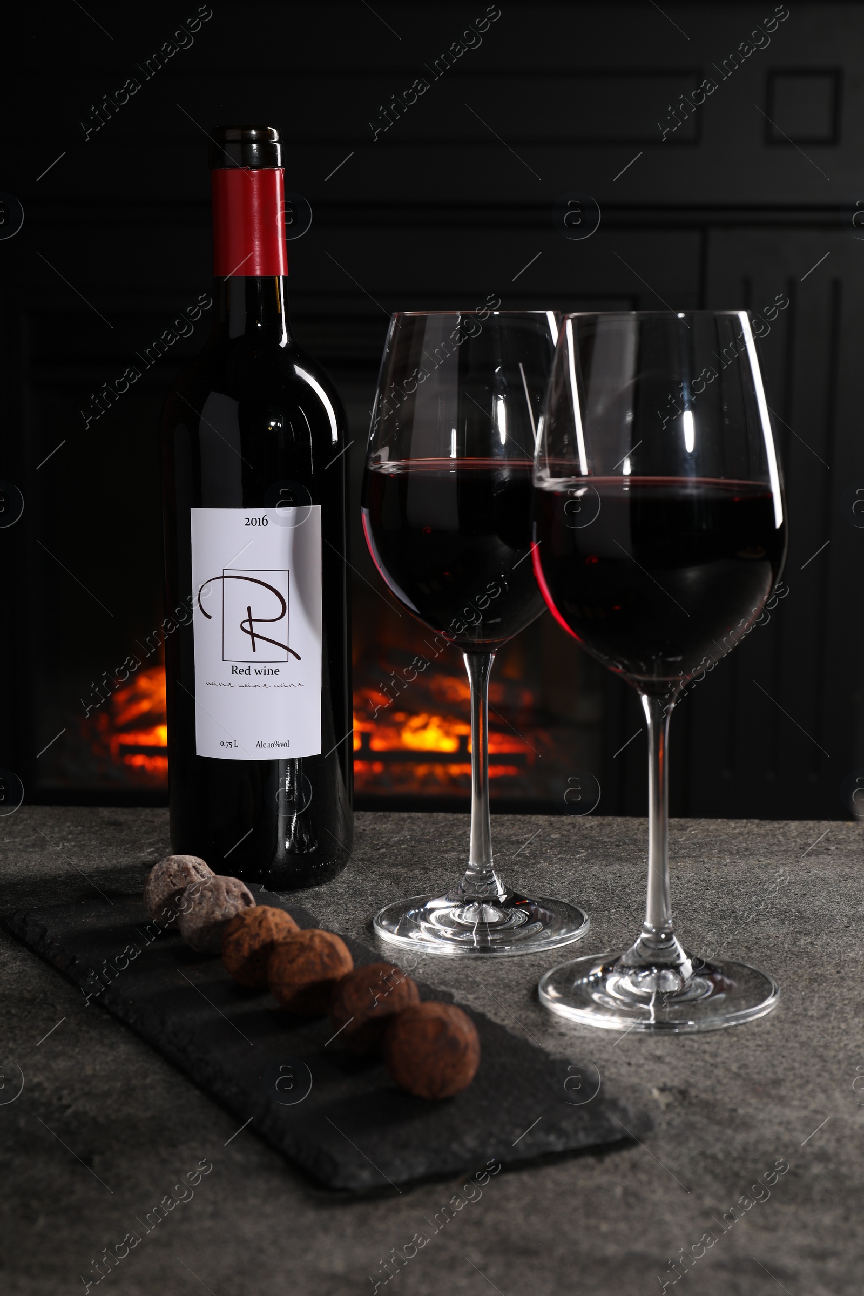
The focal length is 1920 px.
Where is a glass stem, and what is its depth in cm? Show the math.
Pixel: (658, 888)
Edge pixels: (653, 696), (655, 966)
Span in pixels = √((655 − 653)² + (966 − 696)²) = 270 px
Actual span ≈ 9.0 cm
Distance = focal length × actual span ÷ span in pixels = 1920 × 9.0 ÷ 270 = 64.0 cm
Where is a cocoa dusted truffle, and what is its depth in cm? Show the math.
Pixel: (432, 1048)
Edge pixels: (394, 1016), (469, 1082)
Span in pixels = √((469 − 394)² + (1082 − 1016)²) = 100 px
Actual span ≈ 2.9 cm
Distance = focal length × actual span ÷ span in pixels = 1920 × 2.9 ÷ 100 = 55.7 cm
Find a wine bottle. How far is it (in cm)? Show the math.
Pixel: (254, 561)
Edge pixels: (244, 126), (264, 883)
Span in pixels = √((264 − 244)² + (883 − 126)²) = 757 px
Actual span ≈ 30.1 cm
Distance = focal length × actual span ÷ span in pixels = 1920 × 30.1 ÷ 757 = 76.3 cm
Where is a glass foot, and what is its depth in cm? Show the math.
Pixel: (657, 996)
Edge pixels: (538, 990), (778, 998)
Span in pixels = √((778 − 538)² + (998 − 990)²) = 240 px
Actual span ≈ 7.9 cm
Distance = focal length × actual span ÷ span in pixels = 1920 × 7.9 ÷ 240 = 63.2 cm
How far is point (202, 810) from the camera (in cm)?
77.1
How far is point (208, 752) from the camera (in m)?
0.757
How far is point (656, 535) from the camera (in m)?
0.617
